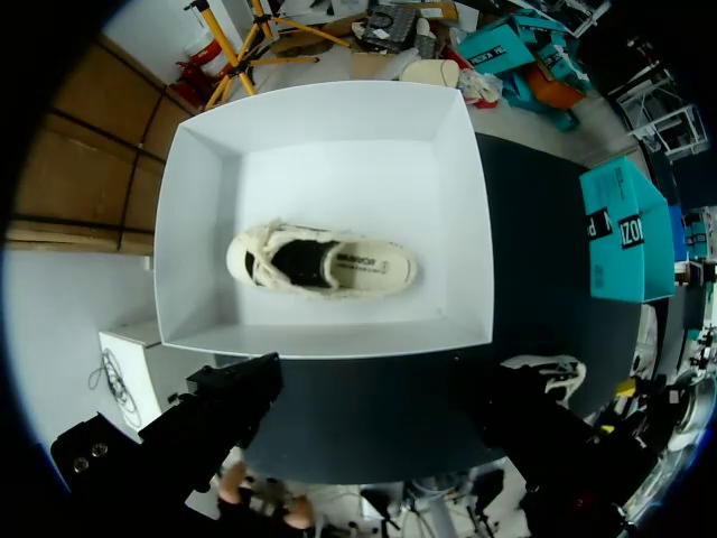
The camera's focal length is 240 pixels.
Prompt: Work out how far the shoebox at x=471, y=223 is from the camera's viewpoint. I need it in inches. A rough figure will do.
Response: Roughly 9 inches.

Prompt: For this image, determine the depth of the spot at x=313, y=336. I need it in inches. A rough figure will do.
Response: 11 inches.

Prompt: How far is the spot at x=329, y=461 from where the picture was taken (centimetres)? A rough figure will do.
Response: I'd say 35 centimetres.

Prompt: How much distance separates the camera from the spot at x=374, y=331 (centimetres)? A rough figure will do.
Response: Somewhere near 29 centimetres.

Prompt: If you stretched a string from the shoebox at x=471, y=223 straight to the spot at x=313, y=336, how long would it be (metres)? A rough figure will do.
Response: 0.23 metres or so.

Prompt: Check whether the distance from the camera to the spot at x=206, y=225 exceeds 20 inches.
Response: No.

